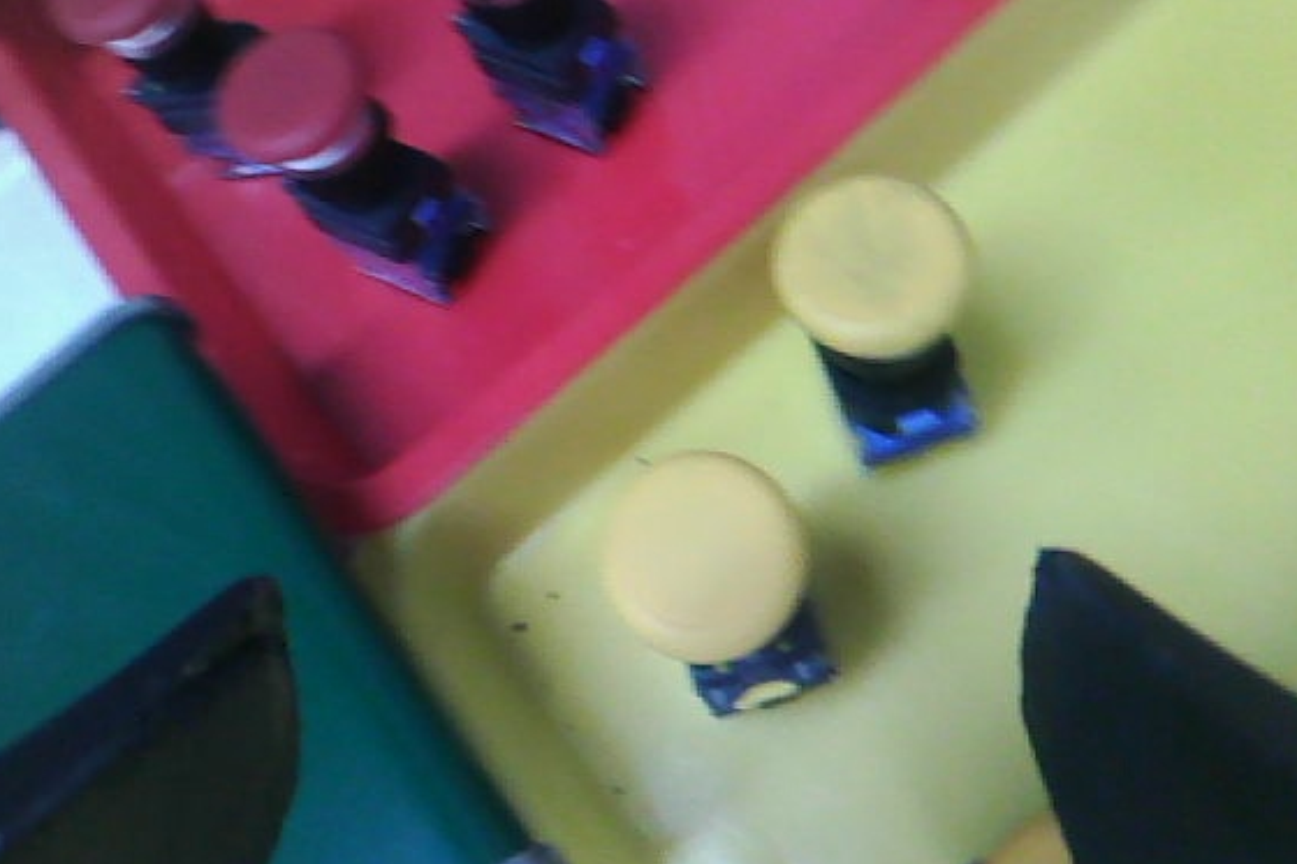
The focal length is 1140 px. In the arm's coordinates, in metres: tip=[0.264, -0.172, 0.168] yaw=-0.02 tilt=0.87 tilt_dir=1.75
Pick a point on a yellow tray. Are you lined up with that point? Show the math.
Yellow tray: at (1159, 142)
Going straight down, the gripper lands at: (847, 815)
Offset right in the image ≈ 0.096 m
Offset up in the image ≈ 0.157 m
Image right, in the arm's axes = (cos(yaw), sin(yaw)) = (cos(-0.02), sin(-0.02)) = (1.000, -0.020)
Image up, in the arm's axes = (-sin(yaw), cos(yaw)) = (0.020, 1.000)
Move = offset right × image right + offset up × image up = 0.096 × (1.000, -0.020) + 0.157 × (0.020, 1.000) = (0.099, 0.155) m
Goal = tip + move = (0.264, -0.172) + (0.099, 0.155) = (0.363, -0.017) m
Length of the move = √(0.099² + 0.155²) = 0.184 m
Lined up (within 0.02 m)? 0.184 ≥ 0.02, so no
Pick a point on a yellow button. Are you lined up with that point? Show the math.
Yellow button: at (702, 547)
Going straight down, the gripper lands at: (847, 815)
Offset right in the image ≈ -0.014 m
Offset up in the image ≈ 0.037 m
Image right, in the arm's axes = (cos(yaw), sin(yaw)) = (cos(-0.02), sin(-0.02)) = (1.000, -0.020)
Image up, in the arm's axes = (-sin(yaw), cos(yaw)) = (0.020, 1.000)
Move = offset right × image right + offset up × image up = -0.014 × (1.000, -0.020) + 0.037 × (0.020, 1.000) = (-0.013, 0.037) m
Goal = tip + move = (0.264, -0.172) + (-0.013, 0.037) = (0.251, -0.135) m
Length of the move = √((-0.013)² + 0.037²) = 0.039 m
Lined up (within 0.02 m)? 0.039 ≥ 0.02, so no
